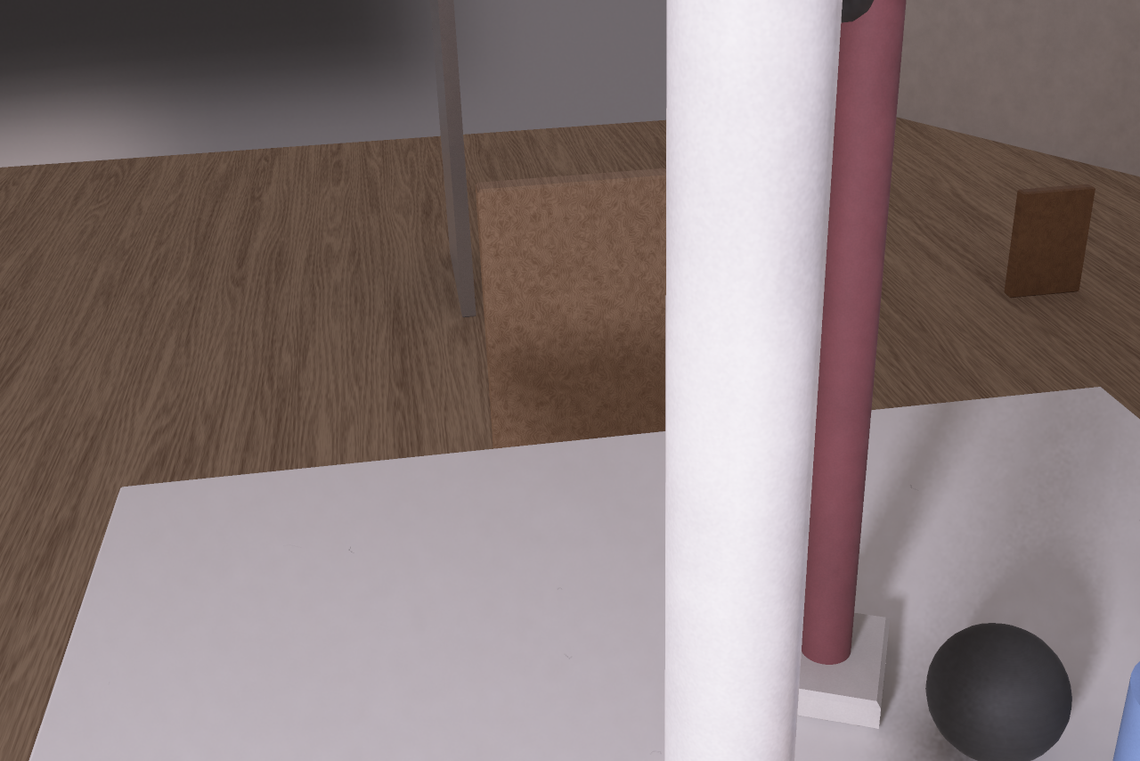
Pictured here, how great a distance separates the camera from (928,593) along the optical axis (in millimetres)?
619

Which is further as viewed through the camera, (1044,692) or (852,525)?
(852,525)

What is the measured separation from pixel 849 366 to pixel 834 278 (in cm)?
3.7

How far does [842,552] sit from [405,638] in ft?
0.71

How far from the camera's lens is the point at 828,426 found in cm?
49.9

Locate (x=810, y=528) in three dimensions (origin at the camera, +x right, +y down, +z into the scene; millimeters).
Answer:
(102, 63, 527)

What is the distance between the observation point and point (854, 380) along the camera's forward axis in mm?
487

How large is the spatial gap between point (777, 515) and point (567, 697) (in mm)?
379

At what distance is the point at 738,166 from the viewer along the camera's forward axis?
173 mm

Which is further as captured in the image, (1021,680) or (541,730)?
(541,730)

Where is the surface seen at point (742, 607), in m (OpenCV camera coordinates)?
(0.029, 0.038, 0.206)

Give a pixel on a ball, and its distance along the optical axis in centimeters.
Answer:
(998, 693), 48.3 centimeters

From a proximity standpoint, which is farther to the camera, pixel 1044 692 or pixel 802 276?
pixel 1044 692

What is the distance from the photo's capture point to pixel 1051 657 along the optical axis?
495 mm

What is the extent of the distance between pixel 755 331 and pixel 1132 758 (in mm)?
362

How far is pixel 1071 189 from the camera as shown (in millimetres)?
3007

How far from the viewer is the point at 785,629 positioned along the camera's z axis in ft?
0.69

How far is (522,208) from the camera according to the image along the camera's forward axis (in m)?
1.73
